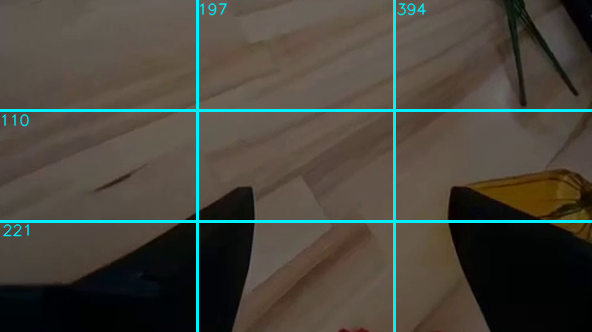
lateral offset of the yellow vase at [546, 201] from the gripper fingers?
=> In the left-right direction, the yellow vase at [546, 201] is displaced from the claw by 5.8 in to the right.
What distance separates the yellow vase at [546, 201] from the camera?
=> From the lens, the yellow vase at [546, 201] is about 10.6 in away.
